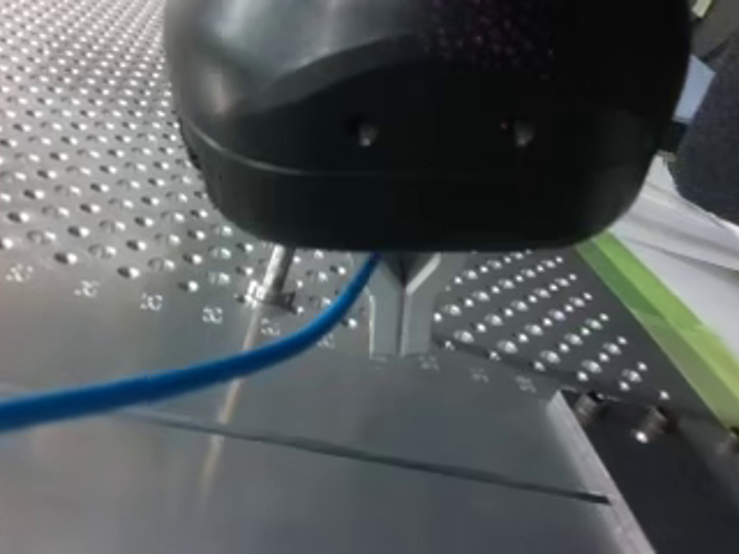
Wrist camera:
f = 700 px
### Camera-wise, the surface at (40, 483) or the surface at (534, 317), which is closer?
surface at (40, 483)

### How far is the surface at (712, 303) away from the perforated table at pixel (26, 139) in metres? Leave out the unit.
0.387

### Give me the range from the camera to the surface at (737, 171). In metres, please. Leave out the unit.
0.795

